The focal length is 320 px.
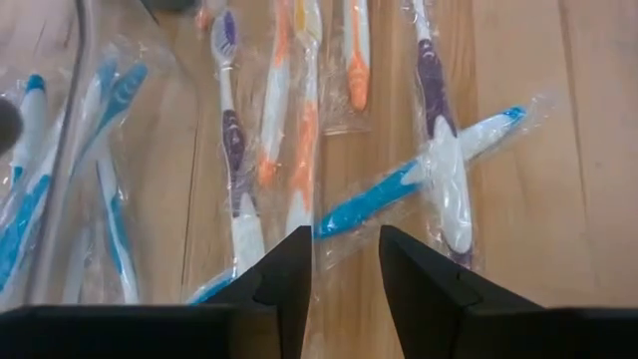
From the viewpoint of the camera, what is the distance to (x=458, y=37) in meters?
0.172

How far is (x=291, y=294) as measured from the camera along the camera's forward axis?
64mm

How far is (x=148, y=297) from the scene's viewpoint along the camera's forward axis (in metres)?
0.156

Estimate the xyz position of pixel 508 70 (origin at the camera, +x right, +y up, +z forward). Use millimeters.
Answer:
(96, 57, 164)

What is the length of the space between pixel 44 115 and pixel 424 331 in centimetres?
23.0

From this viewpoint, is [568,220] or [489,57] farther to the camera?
[489,57]

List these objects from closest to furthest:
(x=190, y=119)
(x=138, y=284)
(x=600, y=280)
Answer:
(x=600, y=280), (x=138, y=284), (x=190, y=119)

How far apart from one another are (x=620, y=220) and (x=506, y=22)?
11.1 centimetres

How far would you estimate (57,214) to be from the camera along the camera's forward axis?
0.542ft

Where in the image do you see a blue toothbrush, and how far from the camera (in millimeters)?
[400,184], 152 millimeters

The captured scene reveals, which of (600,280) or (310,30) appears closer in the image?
(600,280)

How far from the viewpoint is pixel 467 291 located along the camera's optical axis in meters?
0.063

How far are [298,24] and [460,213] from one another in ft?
0.449

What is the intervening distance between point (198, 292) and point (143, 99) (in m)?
0.116

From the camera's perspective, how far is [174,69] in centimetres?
18.9

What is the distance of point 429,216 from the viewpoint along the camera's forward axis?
14.9cm

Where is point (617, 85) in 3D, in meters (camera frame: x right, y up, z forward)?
(0.143, 0.047, 0.154)

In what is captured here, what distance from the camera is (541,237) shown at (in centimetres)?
14.2
